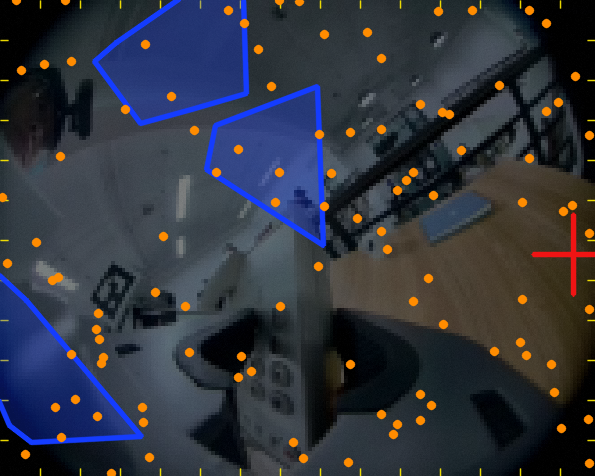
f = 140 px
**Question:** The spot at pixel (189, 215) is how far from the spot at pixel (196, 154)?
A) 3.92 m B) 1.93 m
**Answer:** B

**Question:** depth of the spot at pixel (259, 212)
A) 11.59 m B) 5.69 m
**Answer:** B

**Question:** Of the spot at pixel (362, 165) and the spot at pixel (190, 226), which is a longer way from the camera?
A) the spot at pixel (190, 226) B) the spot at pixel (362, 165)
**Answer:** B

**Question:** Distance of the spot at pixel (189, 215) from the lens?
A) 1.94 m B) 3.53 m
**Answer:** B

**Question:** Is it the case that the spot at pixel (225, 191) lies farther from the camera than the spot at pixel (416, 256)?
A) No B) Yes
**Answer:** B

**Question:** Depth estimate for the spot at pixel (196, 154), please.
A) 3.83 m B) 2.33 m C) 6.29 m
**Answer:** B

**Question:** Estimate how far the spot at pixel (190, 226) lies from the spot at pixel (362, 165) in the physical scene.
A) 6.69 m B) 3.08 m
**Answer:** A

